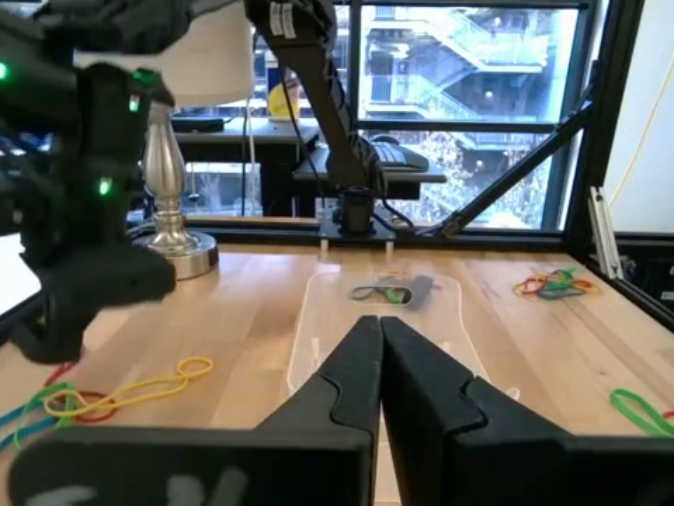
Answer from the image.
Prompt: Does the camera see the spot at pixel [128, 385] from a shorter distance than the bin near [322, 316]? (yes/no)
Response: Yes

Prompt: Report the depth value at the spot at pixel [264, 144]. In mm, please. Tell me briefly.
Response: Close to 1068 millimetres.

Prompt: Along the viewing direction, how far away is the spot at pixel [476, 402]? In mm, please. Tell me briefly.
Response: Close to 65 millimetres.

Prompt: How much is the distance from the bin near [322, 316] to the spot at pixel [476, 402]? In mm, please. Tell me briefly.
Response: They're about 467 millimetres apart.

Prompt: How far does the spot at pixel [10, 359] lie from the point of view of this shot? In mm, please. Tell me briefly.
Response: The spot at pixel [10, 359] sits about 422 millimetres away.

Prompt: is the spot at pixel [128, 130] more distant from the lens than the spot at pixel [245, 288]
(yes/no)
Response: No

